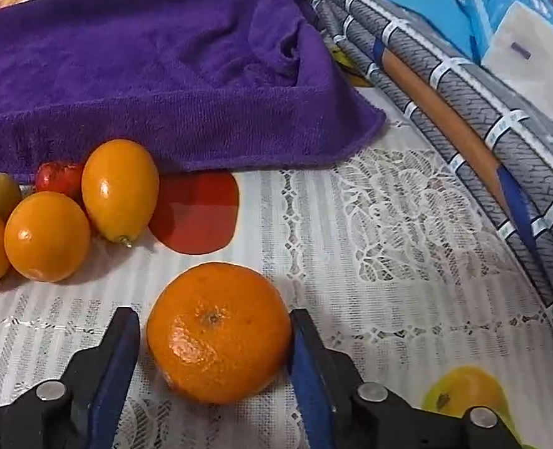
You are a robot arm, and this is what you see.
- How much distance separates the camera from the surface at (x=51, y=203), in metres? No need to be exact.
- 0.12 metres
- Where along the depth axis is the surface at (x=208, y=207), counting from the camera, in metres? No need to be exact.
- 0.16 metres
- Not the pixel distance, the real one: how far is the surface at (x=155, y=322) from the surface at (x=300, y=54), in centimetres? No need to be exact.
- 15 centimetres
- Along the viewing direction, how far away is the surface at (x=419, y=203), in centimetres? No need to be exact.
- 17 centimetres
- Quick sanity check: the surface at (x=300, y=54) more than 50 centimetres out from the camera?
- no
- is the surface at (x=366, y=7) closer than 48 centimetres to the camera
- yes
